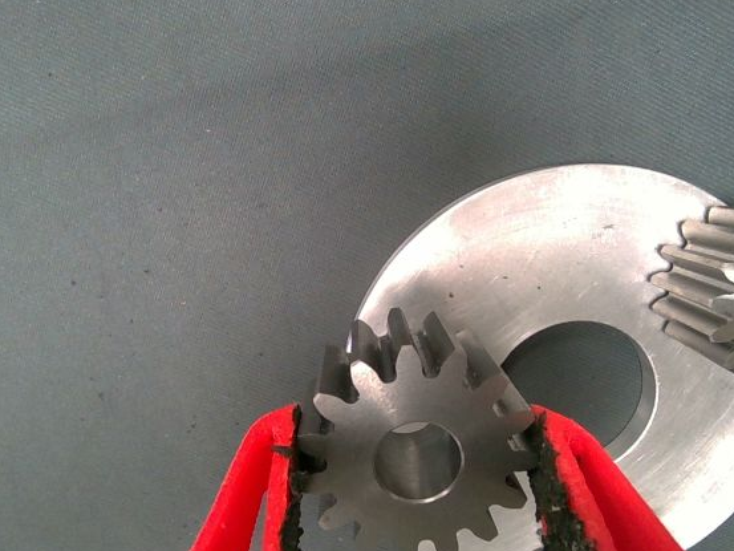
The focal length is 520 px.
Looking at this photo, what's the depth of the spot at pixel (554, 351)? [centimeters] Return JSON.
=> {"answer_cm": 15.9}
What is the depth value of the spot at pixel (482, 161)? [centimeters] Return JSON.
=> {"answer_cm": 14.7}
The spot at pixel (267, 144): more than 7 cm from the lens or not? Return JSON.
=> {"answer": true}
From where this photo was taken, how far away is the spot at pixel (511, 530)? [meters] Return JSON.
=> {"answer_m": 0.166}
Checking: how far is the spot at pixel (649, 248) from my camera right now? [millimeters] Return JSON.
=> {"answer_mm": 147}
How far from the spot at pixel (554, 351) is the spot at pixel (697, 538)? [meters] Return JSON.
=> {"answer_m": 0.086}
